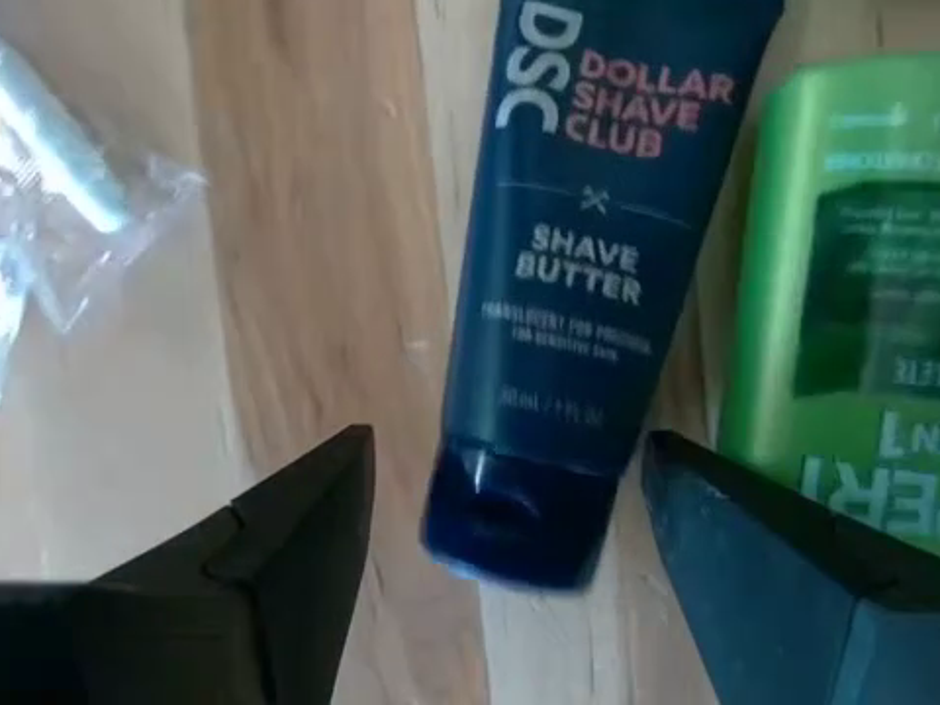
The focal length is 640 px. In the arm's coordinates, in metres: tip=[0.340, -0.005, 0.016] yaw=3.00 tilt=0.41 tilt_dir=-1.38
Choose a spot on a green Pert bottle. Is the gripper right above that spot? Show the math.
Green Pert bottle: pixel (915, 145)
Going straight down, the gripper lands at: (511, 469)
Offset right in the image ~ 0.053 m
Offset up in the image ~ 0.045 m
Image right, in the arm's axes = (cos(yaw), sin(yaw)) = (cos(3.00), sin(3.00)) = (-0.990, 0.141)
Image up, in the arm's axes = (-sin(yaw), cos(yaw)) = (-0.141, -0.990)
Move = offset right * image right + offset up * image up = 0.053 * (-0.990, 0.141) + 0.045 * (-0.141, -0.990) = (-0.059, -0.037) m
Goal = tip + move = (0.340, -0.005) + (-0.059, -0.037) = (0.281, -0.042) m
Distance to move = sqrt((-0.059)**2 + (-0.037)**2) = 0.070 m
Lined up (within 0.02 m)? 0.070 >= 0.02, so no
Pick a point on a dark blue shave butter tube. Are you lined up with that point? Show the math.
Dark blue shave butter tube: pixel (625, 75)
Going straight down, the gripper lands at: (511, 469)
Offset right in the image ~ 0.019 m
Offset up in the image ~ 0.061 m
Image right, in the arm's axes = (cos(yaw), sin(yaw)) = (cos(3.00), sin(3.00)) = (-0.990, 0.141)
Image up, in the arm's axes = (-sin(yaw), cos(yaw)) = (-0.141, -0.990)
Move = offset right * image right + offset up * image up = 0.019 * (-0.990, 0.141) + 0.061 * (-0.141, -0.990) = (-0.027, -0.058) m
Goal = tip + move = (0.340, -0.005) + (-0.027, -0.058) = (0.313, -0.063) m
Distance to move = sqrt((-0.027)**2 + (-0.058)**2) = 0.064 m
Lined up (within 0.02 m)? 0.064 >= 0.02, so no
